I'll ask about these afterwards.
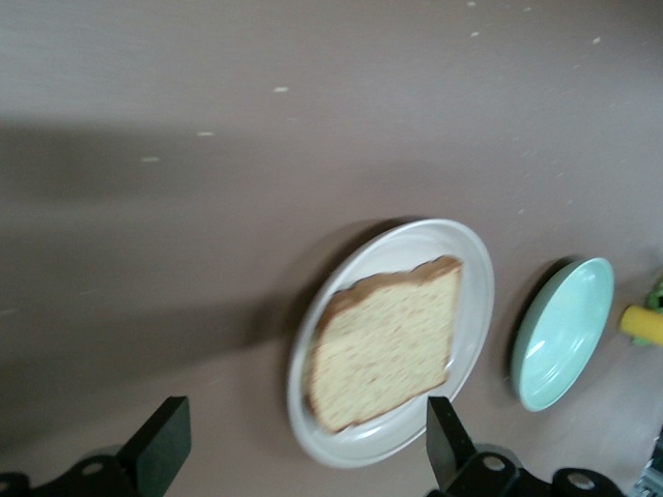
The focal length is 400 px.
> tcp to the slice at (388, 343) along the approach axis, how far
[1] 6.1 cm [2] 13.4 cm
2
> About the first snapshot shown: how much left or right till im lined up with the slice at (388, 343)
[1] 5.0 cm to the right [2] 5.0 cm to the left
1
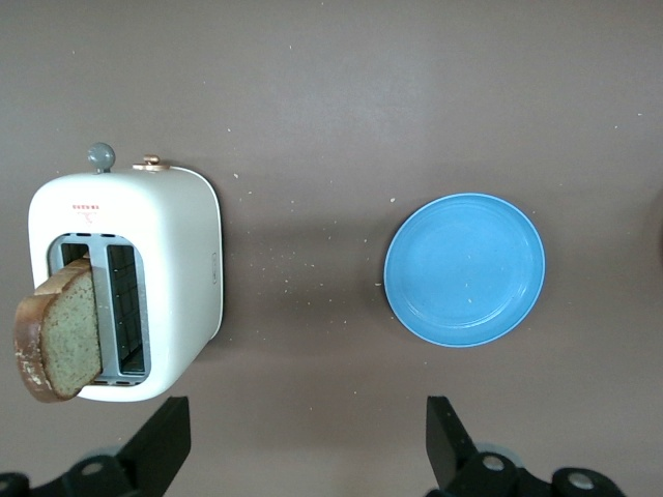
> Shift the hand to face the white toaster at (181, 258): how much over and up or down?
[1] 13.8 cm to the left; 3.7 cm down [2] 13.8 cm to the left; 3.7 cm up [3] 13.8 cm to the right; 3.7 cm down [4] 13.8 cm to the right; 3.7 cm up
2
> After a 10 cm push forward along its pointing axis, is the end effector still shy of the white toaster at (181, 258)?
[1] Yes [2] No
1
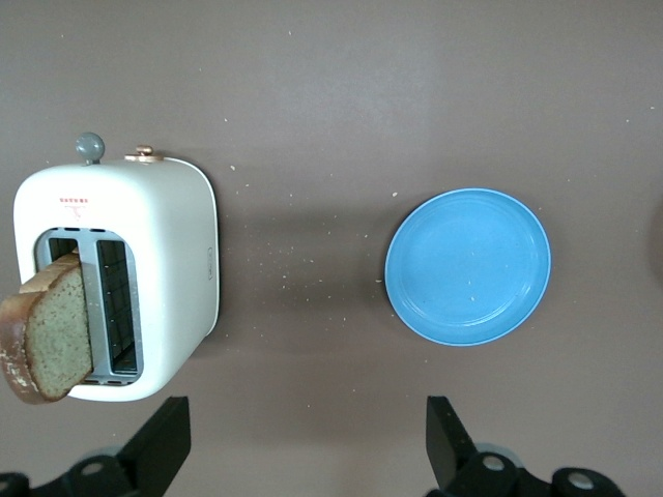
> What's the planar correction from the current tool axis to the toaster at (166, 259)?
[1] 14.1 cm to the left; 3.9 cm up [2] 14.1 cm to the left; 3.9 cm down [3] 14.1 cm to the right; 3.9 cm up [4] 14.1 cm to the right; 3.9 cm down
1
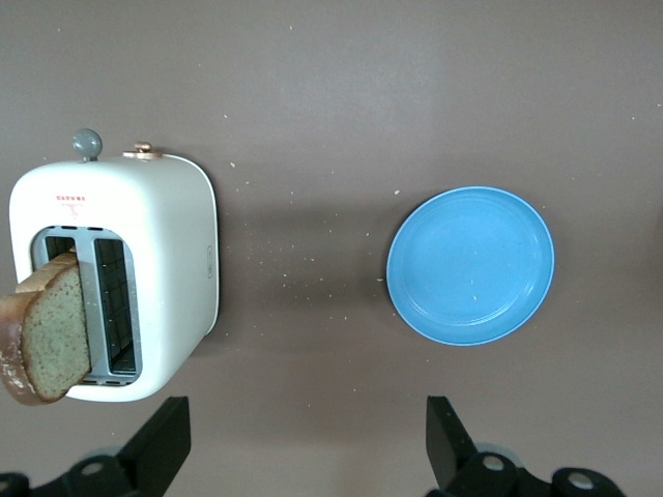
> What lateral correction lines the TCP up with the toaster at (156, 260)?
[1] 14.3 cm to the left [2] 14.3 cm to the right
1
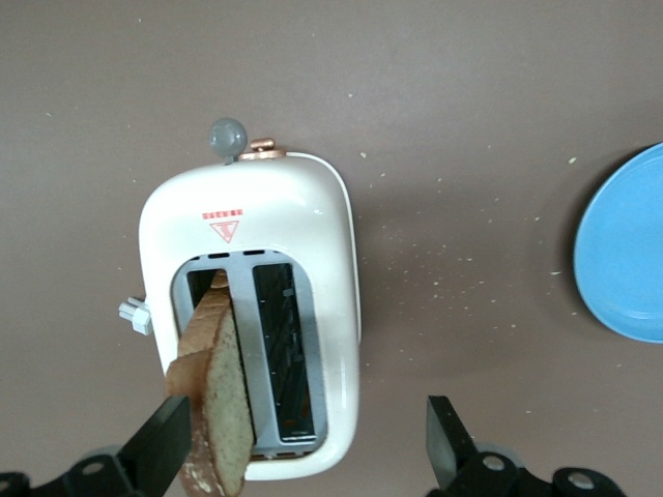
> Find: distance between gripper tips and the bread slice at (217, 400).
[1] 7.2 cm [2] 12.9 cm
1
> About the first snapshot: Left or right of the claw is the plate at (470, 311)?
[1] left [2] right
2
